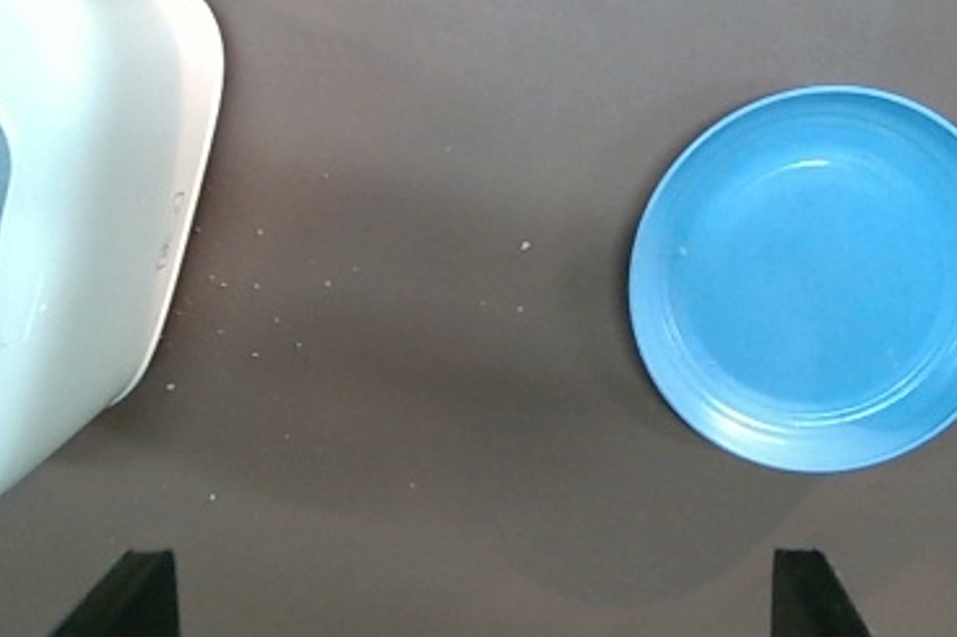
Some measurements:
Prompt: For the blue plate at 825,256 to end up at the toaster, does it shift right or left?
Response: left

Prompt: The blue plate at 825,256 remains still. In the picture, must the toaster travel down or up to get to it?
Response: down

Prompt: Which way does the toaster need to move relative to the camera to reach the blue plate at 825,256, farther or closer?
Response: farther

